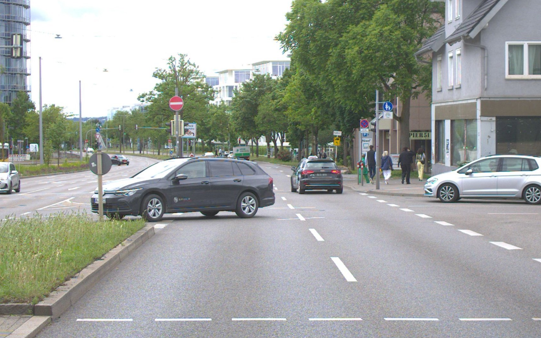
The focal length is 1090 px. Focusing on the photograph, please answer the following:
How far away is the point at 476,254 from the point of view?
55.7 feet

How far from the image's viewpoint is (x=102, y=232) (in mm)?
16915

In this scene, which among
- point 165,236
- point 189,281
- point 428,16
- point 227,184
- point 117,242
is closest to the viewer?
point 189,281

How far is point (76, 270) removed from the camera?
1207 centimetres

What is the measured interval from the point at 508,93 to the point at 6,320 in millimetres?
36202

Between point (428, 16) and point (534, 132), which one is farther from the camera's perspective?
point (428, 16)

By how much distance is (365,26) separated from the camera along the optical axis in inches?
2365

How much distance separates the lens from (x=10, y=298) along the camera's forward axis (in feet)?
32.8

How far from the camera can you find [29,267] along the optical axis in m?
11.0

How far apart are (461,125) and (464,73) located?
2.42 metres

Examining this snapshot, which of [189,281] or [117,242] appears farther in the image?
[117,242]

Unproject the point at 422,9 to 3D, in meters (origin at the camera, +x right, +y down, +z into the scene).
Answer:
(8.26, -8.62, 59.32)

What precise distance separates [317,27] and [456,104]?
43.7 feet

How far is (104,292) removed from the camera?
11973 mm

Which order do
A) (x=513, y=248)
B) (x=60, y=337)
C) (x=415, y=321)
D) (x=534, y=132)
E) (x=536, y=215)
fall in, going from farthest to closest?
(x=534, y=132) → (x=536, y=215) → (x=513, y=248) → (x=415, y=321) → (x=60, y=337)

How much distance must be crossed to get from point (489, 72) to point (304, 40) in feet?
70.0

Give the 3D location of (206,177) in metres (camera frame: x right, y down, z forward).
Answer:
(-1.47, 0.19, 25.08)

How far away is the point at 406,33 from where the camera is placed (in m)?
57.6

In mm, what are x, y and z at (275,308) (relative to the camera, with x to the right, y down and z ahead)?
(54, 1374, 10834)

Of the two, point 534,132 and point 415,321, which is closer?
point 415,321

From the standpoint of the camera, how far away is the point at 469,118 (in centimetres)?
4804

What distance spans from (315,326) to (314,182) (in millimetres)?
32401

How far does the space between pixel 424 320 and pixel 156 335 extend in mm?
2624
